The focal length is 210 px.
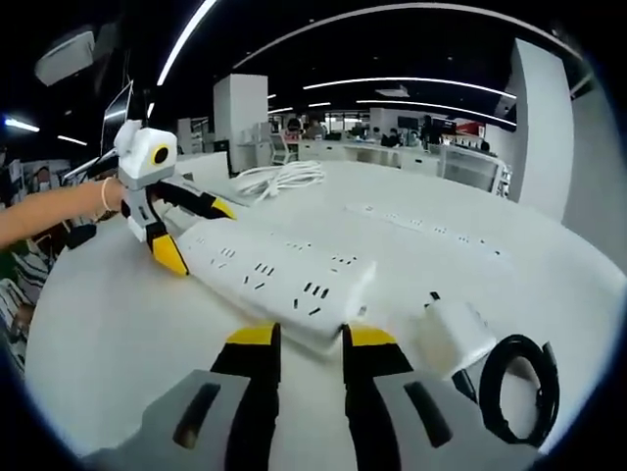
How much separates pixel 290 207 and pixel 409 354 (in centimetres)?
29.2

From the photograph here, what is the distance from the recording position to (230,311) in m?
0.150

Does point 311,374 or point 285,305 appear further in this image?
point 285,305

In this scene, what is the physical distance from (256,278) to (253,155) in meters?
4.573

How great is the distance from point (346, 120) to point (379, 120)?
85.4cm

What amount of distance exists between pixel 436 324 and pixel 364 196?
338mm

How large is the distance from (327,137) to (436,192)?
3621 millimetres

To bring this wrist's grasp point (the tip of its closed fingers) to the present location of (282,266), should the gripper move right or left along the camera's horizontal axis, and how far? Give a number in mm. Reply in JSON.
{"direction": "left", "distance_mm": 34}

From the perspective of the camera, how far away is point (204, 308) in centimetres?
14.9

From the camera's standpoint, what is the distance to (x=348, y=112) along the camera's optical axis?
4.612 metres

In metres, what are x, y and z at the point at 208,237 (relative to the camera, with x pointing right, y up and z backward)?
(-0.106, -0.002, -0.194)

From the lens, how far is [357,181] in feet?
1.762

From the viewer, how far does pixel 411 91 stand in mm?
3774

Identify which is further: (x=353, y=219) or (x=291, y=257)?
(x=353, y=219)

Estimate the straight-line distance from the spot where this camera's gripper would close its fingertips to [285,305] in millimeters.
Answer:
30

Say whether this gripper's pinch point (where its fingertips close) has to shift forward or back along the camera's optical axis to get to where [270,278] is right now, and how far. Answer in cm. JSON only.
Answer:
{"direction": "forward", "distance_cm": 2.0}

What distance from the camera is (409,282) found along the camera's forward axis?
0.585 ft

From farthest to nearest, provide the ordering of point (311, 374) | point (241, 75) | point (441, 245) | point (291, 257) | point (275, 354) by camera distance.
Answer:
point (241, 75), point (441, 245), point (291, 257), point (311, 374), point (275, 354)

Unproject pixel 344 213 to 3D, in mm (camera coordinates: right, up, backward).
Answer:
(51, 35, -327)

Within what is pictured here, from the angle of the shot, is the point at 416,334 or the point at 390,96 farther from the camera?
the point at 390,96

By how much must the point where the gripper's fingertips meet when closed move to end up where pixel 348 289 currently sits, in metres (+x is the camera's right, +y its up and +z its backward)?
(0.012, 0.020, -0.003)

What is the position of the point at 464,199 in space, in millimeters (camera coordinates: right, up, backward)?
(407, 96, -439)

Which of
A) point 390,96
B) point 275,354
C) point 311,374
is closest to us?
point 275,354

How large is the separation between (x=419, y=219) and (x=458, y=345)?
0.873ft

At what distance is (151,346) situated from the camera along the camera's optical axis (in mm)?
105

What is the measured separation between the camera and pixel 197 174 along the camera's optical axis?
1.700 meters

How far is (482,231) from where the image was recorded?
10.73 inches
